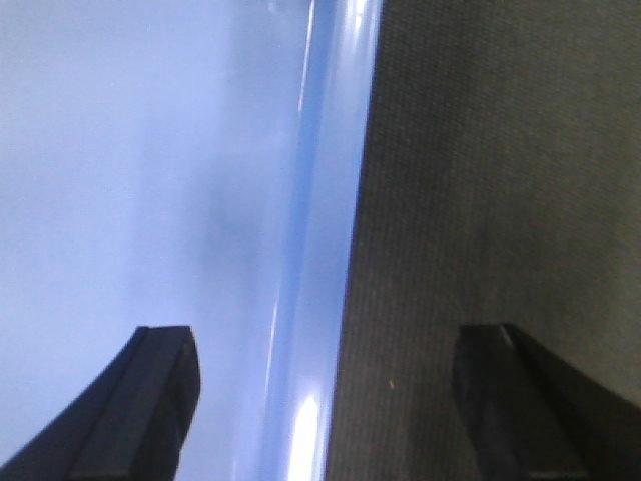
Relative to the camera, the mat at column 502, row 151 sits at a depth of 21.5 cm.
The distance from the camera to the spot at pixel column 110, row 431 is 7.6 cm.
The picture puts the tray at column 130, row 151 at a depth of 18.2 cm.
Between the spot at pixel column 468, row 346 and the spot at pixel column 24, row 71, the lens is nearest to the spot at pixel column 468, row 346.
The spot at pixel column 234, row 150 and the mat at column 502, row 151 sit about 11.4 cm from each other.
Along the camera's viewing axis, the spot at pixel column 238, row 15 is 17.8 cm out.
The distance between the lens and the spot at pixel column 234, row 150 is 19.1 cm.
The distance from the camera to the spot at pixel column 110, row 274 is 19.1 cm.
